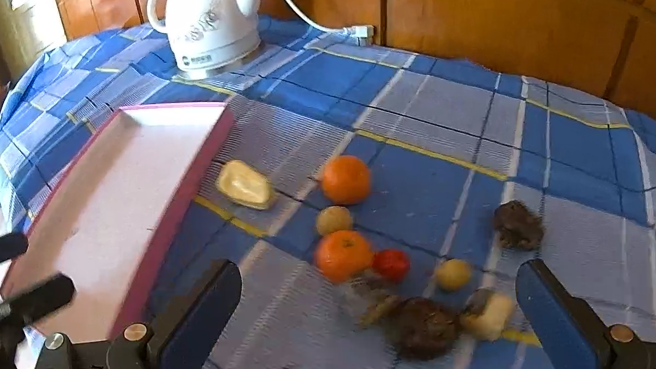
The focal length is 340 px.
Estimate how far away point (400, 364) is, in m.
0.19
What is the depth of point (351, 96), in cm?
40.8
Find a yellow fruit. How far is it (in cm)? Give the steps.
Pixel: (331, 219)
Edges: (315, 224), (350, 215)
Size in pixels = sqrt((350 - 315)^2 + (224 - 215)^2) = 36 px
True size ≈ 2.8 cm
Depth = focal length * true size / size in pixels = 340 * 2.8 / 36 = 26.4 cm
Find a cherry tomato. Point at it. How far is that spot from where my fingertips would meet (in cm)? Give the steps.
Where the fingertips would meet: at (381, 253), depth ≈ 12.9 cm
Cherry tomato: at (392, 263), depth ≈ 22.3 cm
Ahead = object depth - fingertip depth = 22.3 - 12.9 = 9.4 cm
Right of the fingertips ≈ 0.8 cm
Down from the fingertips ≈ 3.4 cm
Straight-line distance = sqrt(ahead^2 + right^2 + down^2) = sqrt(9.4^2 + 0.8^2 + 3.4^2) = 10.0 cm
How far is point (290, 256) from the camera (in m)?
0.24
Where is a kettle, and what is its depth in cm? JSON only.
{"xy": [210, 25], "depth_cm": 40.7}
